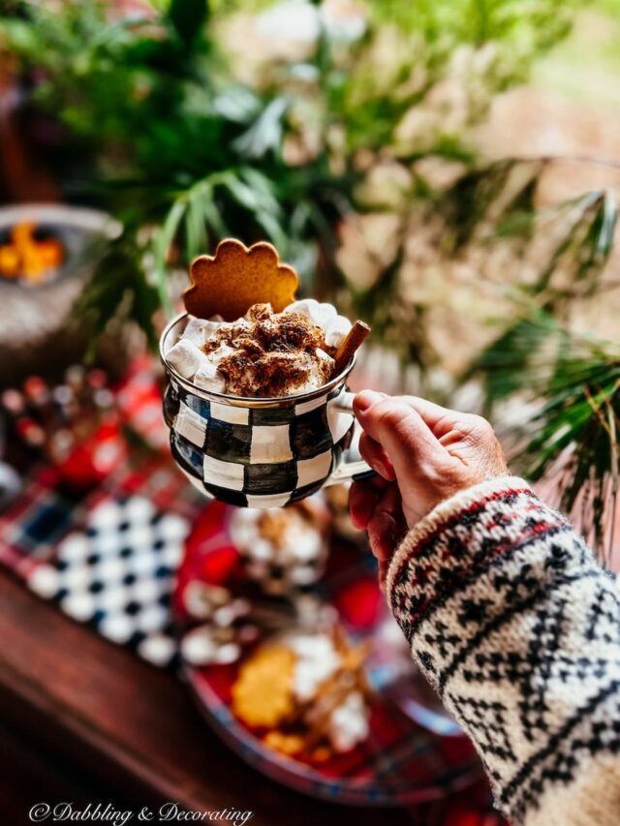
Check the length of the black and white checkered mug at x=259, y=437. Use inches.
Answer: 4.8 inches.
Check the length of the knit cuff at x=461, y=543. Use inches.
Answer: 3.9 inches.
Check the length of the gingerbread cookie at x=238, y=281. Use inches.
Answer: 2.7 inches.
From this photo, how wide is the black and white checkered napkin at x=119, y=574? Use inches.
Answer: 6.5 inches.
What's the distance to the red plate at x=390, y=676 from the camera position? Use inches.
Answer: 34.5 inches.
